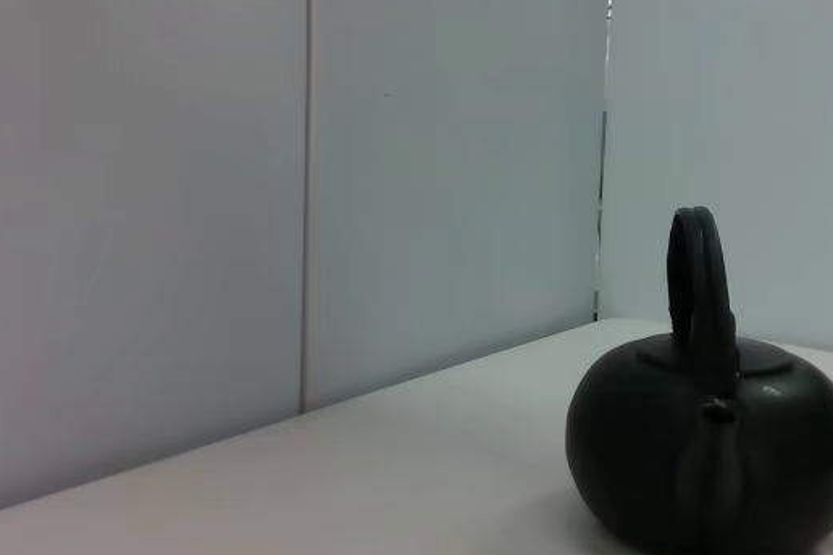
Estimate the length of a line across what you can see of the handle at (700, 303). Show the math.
True span ≈ 7.9 cm
Edge pixels: (687, 209), (712, 385)
Span in the image = √((712 - 687)² + (385 - 209)²) = 178 px
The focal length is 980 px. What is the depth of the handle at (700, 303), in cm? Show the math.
Distance = focal length · true span / span in the image = 980 · 7.9 / 178 = 43.5 cm
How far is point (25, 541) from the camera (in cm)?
44.8
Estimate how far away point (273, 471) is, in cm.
54.0
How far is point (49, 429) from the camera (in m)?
0.505
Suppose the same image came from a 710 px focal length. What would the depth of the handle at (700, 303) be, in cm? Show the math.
Distance = focal length · true span / span in the image = 710 · 7.9 / 178 = 31.5 cm
